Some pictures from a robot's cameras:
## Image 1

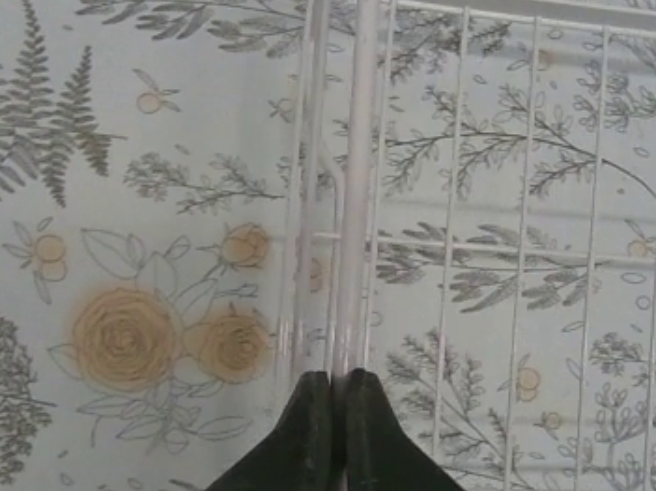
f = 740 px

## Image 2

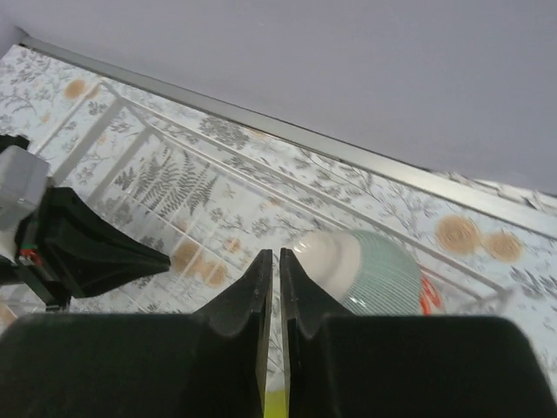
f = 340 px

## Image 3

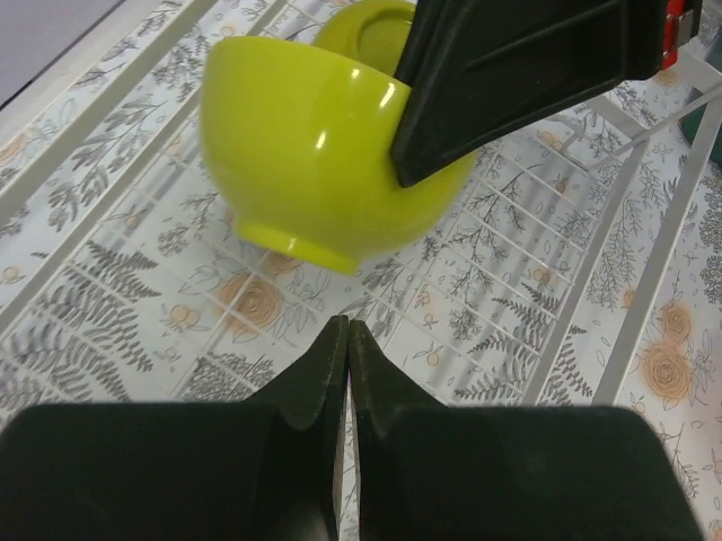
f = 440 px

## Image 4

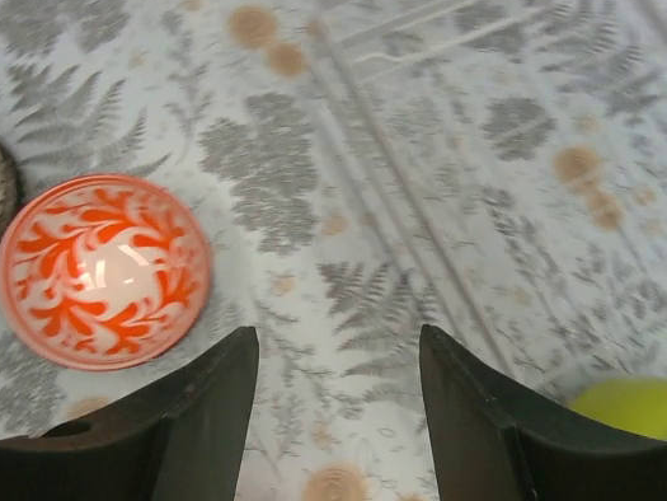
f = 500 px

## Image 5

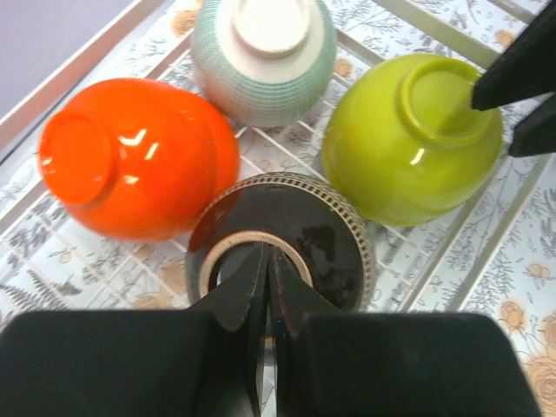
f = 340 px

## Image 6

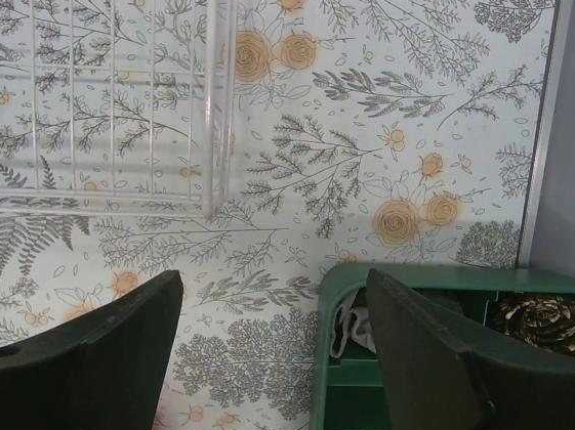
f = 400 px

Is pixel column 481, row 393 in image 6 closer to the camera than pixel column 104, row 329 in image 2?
nope
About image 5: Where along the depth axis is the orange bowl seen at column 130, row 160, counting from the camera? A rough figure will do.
183 mm
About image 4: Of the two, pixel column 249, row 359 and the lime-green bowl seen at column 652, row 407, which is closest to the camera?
pixel column 249, row 359
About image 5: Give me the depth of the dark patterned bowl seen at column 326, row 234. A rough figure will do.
159 mm
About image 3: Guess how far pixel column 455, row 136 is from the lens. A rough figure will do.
136 mm
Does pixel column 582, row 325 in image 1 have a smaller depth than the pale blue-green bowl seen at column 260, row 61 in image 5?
nope
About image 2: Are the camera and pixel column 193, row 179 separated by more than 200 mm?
yep
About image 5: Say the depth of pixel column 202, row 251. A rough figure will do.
167 mm
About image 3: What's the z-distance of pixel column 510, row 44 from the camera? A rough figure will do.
129 mm
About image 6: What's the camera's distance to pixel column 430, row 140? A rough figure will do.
337 mm
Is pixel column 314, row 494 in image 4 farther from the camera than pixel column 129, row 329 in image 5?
yep
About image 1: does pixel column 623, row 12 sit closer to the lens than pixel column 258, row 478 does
nope
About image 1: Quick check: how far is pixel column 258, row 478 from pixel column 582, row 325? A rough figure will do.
242 mm
